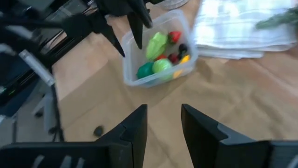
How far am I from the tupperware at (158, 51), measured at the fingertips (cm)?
Around 29.6 cm

